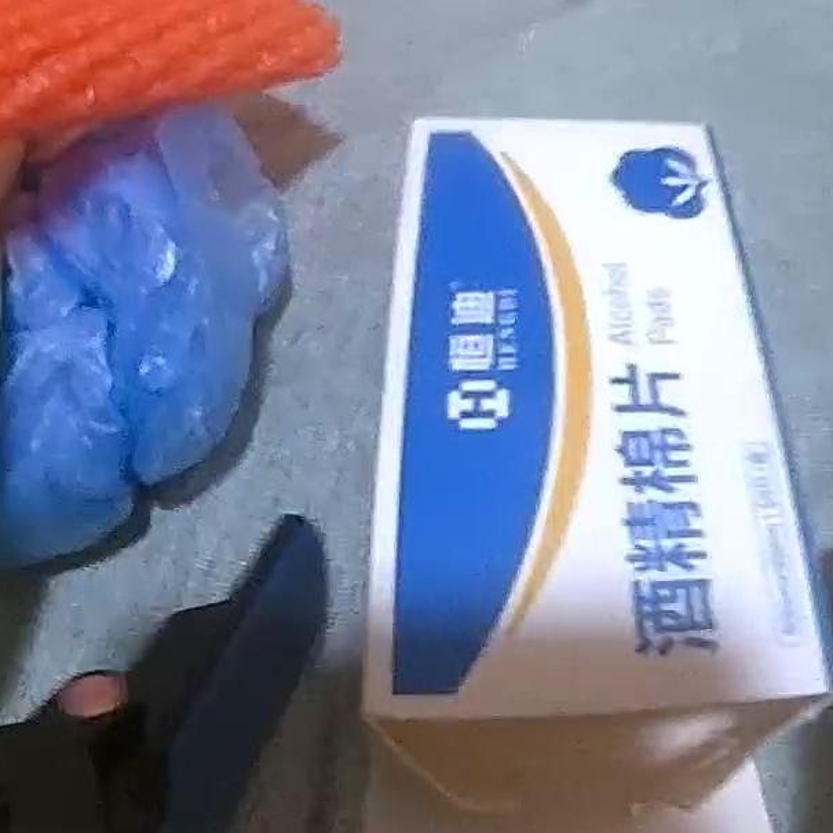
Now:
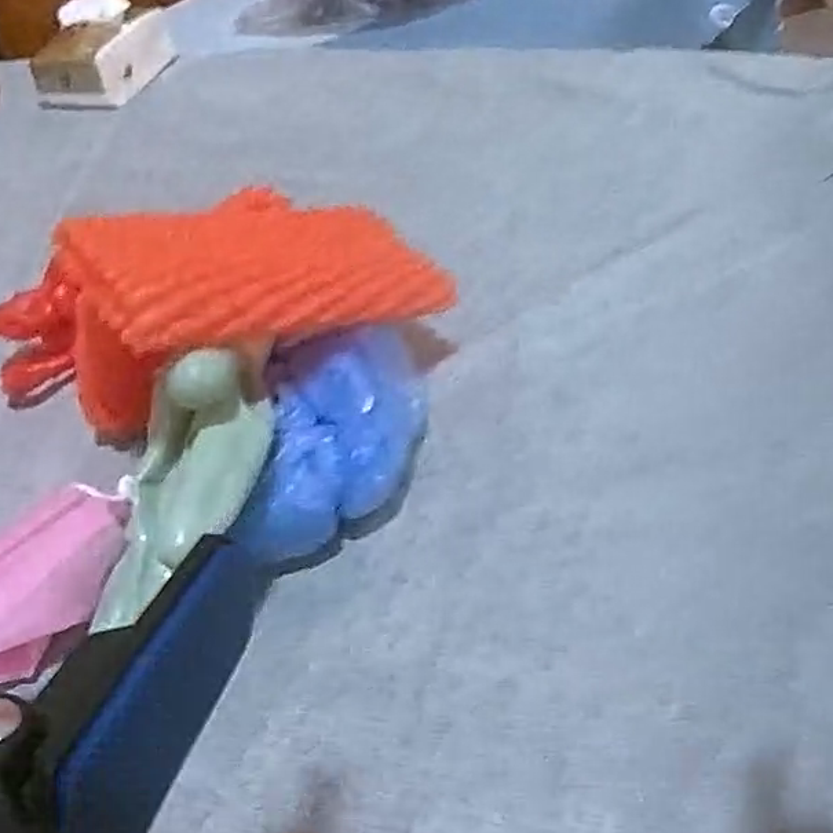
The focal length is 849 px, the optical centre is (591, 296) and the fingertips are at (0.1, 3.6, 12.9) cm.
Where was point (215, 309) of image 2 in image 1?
out of view
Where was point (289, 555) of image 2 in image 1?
[60, 550]
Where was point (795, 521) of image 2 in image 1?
out of view
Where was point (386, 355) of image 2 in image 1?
[204, 164]
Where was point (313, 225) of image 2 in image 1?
out of view
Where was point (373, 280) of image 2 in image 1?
[182, 25]
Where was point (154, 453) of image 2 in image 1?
out of view
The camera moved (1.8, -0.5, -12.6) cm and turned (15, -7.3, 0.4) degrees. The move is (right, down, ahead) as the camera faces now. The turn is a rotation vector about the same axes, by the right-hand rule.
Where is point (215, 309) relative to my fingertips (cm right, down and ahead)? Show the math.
Same point in image 1: out of view, so can't triangulate
Depth by eye ~ 21.8 cm
Right of the camera ~ -10.4 cm
Down from the camera ~ 0.4 cm
Offset = (right, down, depth) - fingertips = (-10.4, 0.4, 21.8) - (0.1, 3.6, 12.9) = (-10.5, -3.2, 8.9) cm
Would closing now pinch that exact spot? no
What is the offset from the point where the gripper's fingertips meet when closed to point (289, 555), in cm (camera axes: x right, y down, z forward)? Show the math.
Same point in image 1: (60, 550)
Lens distortion: significant, but it mostly cancels in the depth
Without the rotation = (60, 550) rotated by (-15, 7.3, -0.4) degrees = (151, 793)
Shift in y = 793 - 555 = 238 px
Pixels from centre = 793 - 296 = 497 px
Depth = (focal length * move down - pixels from centre * move ahead) / shift = (849 * (-0.5) - 497 * (-12.6)) / 238 = (-424.5 - (-6262.2)) / 238 = 5837.7 / 238 = 24.5 cm
Right of the camera ~ -9.4 cm
Down from the camera ~ 8.1 cm
Offset = (right, down, depth) - fingertips = (-9.4, 8.1, 24.5) - (0.1, 3.6, 12.9) = (-9.5, 4.5, 11.6) cm
Would closing now pinch that exact spot? no
